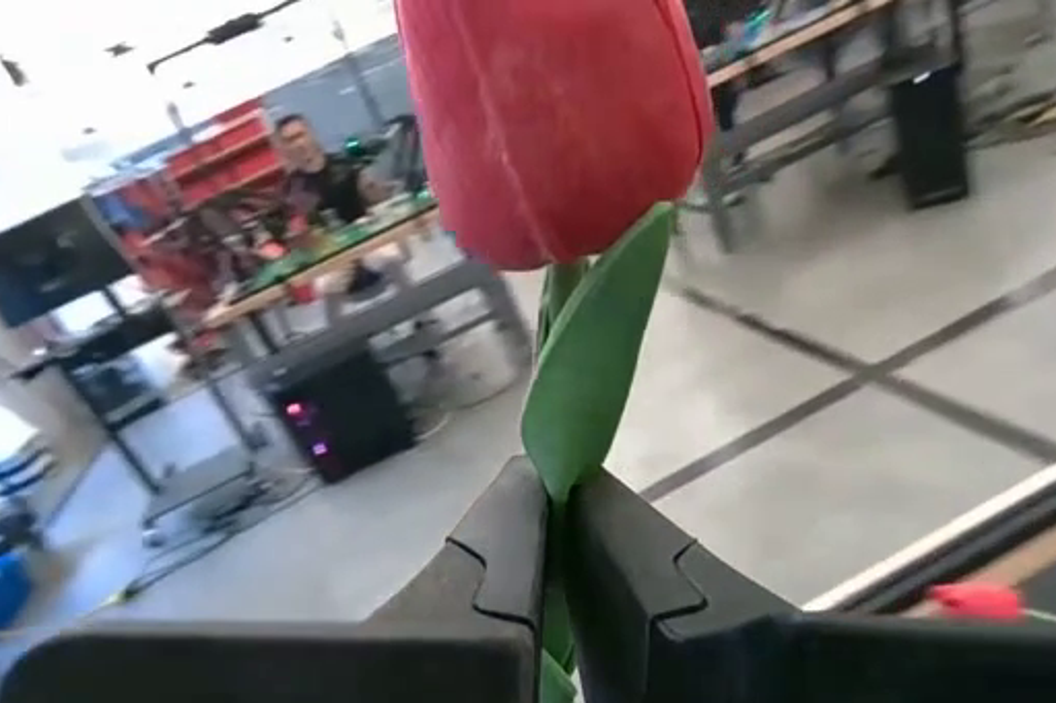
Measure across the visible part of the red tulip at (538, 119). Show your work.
Real span: about 3.8 cm
Opposite edges: (424, 142), (705, 86)
Apparent span = sqrt((705 - 424)^2 + (142 - 86)^2) = 287 px
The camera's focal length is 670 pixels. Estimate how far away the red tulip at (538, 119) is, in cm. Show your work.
Depth = focal length * real span / apparent span = 670 * 3.8 / 287 = 8.9 cm
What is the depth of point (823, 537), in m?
1.74
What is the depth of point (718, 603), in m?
0.06
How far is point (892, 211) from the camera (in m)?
3.19
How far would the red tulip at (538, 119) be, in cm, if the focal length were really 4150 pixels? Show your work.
Depth = focal length * real span / apparent span = 4150 * 3.8 / 287 = 54.9 cm
